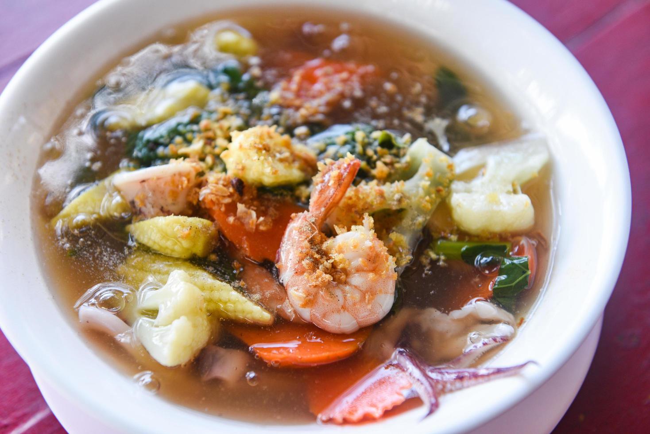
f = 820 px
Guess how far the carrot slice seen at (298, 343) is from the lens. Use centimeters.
24.4
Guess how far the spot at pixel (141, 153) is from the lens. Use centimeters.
27.8
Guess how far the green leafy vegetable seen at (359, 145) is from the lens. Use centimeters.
28.0
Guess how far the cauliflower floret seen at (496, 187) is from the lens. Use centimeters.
27.1
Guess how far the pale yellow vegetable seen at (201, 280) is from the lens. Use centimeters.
24.8
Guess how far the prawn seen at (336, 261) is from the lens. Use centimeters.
23.6
